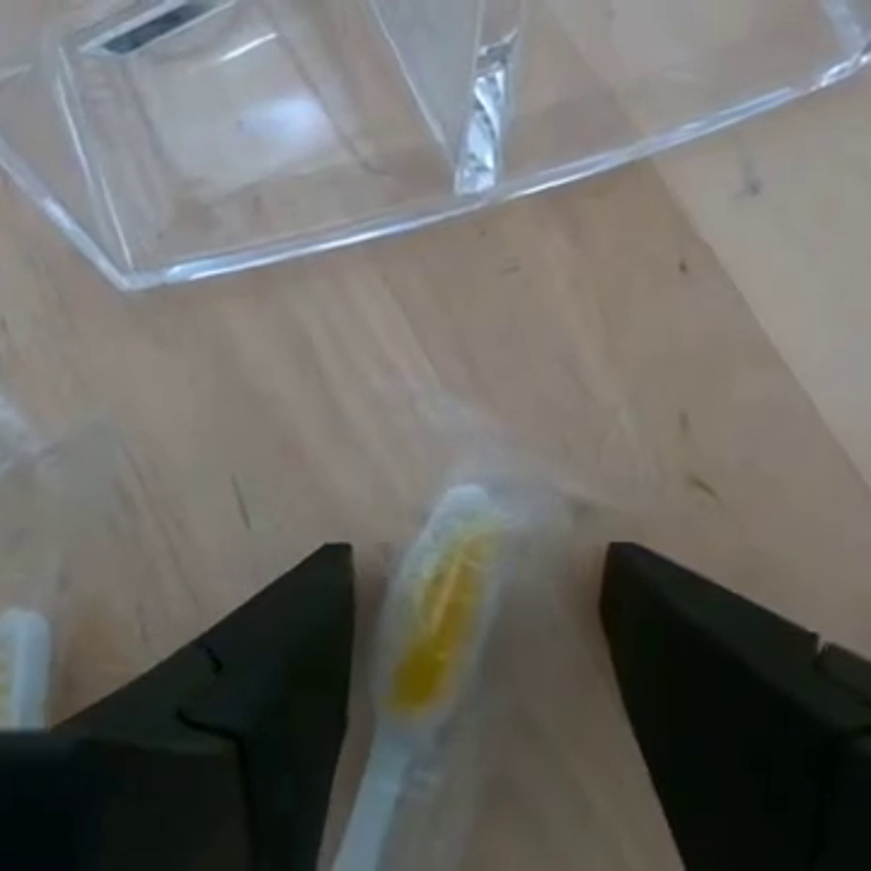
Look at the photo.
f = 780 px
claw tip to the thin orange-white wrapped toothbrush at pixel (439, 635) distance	1.1 cm.
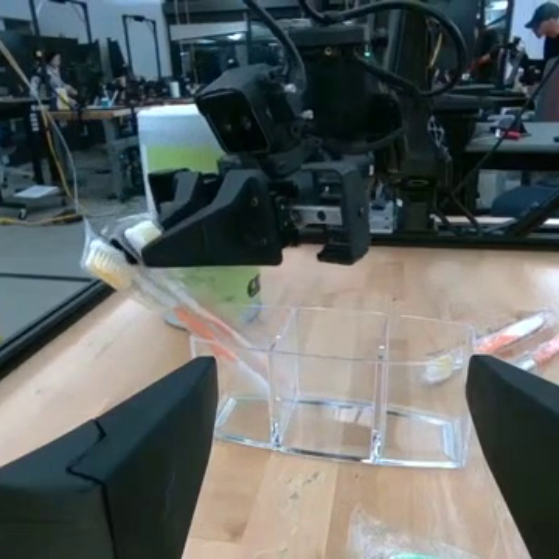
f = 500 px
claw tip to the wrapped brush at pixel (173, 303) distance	20.6 cm.
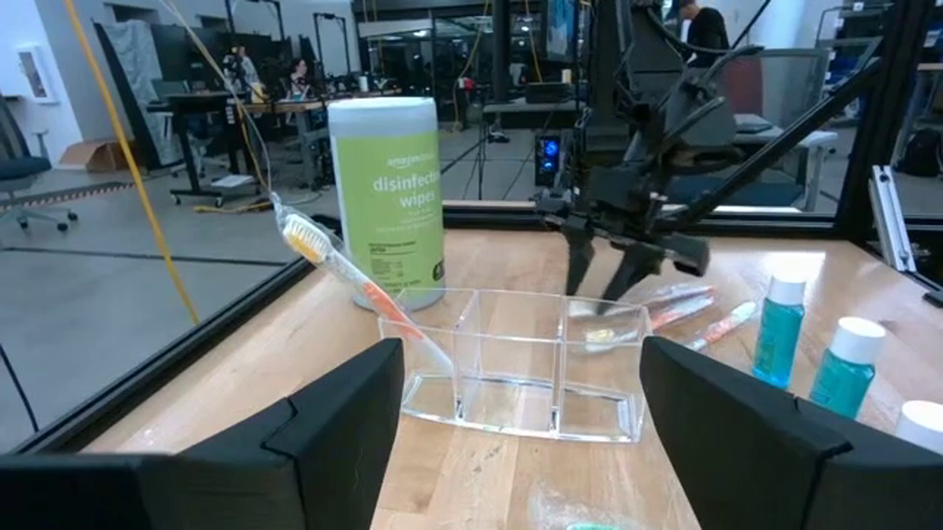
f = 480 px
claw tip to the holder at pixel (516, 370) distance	31.5 cm.
